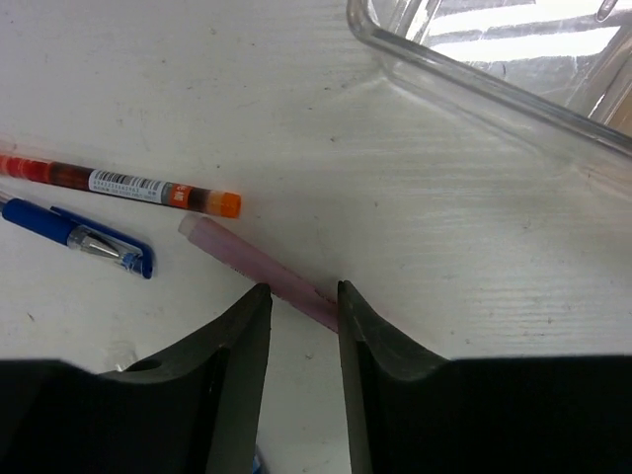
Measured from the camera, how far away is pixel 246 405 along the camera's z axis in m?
0.095

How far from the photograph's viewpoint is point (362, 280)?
155 mm

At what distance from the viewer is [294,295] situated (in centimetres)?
15.6

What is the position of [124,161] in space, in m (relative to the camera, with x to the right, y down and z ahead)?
(-0.077, -0.031, 0.154)

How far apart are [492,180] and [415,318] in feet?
0.198

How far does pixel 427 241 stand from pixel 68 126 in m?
0.147

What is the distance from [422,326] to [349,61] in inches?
4.08

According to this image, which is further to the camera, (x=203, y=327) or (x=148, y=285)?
(x=148, y=285)

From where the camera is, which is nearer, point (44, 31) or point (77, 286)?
point (44, 31)

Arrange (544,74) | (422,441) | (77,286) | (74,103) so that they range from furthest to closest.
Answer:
(77,286)
(74,103)
(544,74)
(422,441)

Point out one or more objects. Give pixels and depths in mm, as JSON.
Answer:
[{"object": "pale pink pen", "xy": [246, 258], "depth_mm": 156}, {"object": "blue pen", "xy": [75, 237], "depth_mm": 158}, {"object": "orange-red pen", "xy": [119, 182], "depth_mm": 150}]

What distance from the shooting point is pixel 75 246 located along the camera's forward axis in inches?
6.28

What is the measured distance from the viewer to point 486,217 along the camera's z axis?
14.1 cm

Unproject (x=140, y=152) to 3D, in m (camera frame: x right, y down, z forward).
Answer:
(-0.069, -0.034, 0.152)

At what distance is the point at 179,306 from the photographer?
16.9 centimetres

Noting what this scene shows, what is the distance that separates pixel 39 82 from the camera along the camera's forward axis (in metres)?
0.149

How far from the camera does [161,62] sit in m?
0.141

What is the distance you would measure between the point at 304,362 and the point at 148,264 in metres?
0.078
